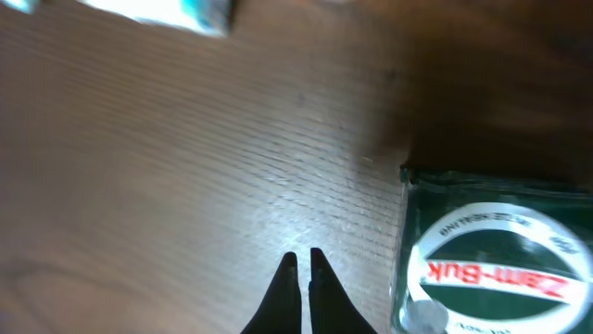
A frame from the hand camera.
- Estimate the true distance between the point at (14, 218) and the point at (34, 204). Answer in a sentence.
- The straight-line distance between the point at (14, 218) and the point at (34, 204) is 25 millimeters.
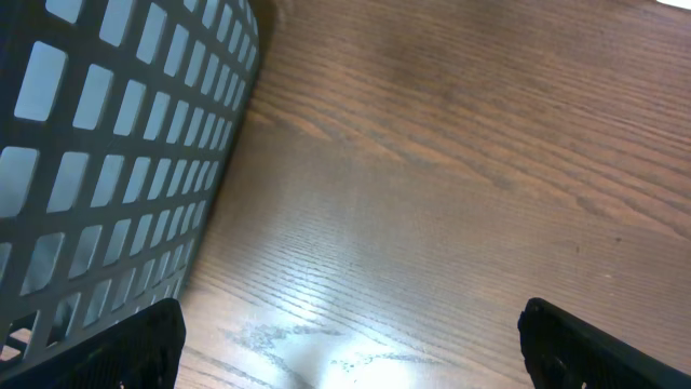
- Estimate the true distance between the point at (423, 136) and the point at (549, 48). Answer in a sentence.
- The straight-line distance between the point at (423, 136) and the point at (549, 48) is 144 millimeters.
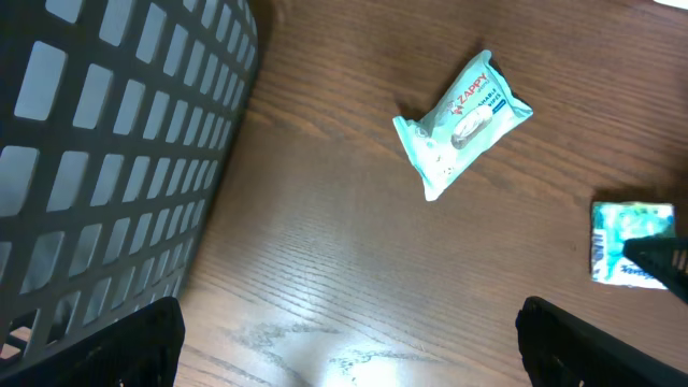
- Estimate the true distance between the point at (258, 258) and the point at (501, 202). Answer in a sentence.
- The straight-line distance between the point at (258, 258) and the point at (501, 202) is 247 millimeters.
